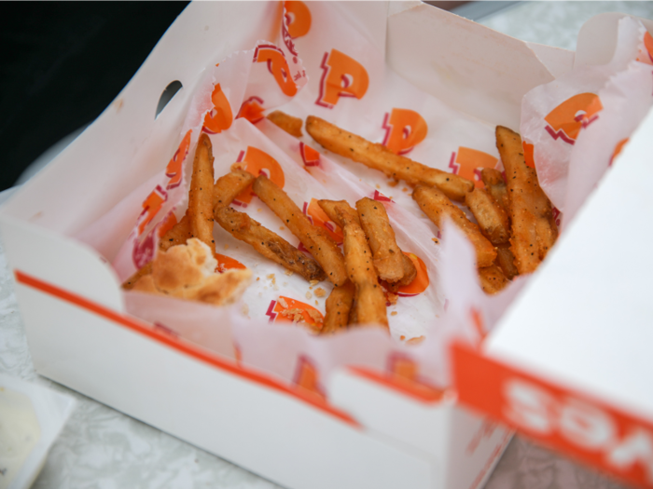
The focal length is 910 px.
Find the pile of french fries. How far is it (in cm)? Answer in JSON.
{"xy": [369, 226], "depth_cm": 40.0}
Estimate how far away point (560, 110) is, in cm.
41.0
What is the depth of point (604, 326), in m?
0.28
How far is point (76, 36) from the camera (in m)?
0.52
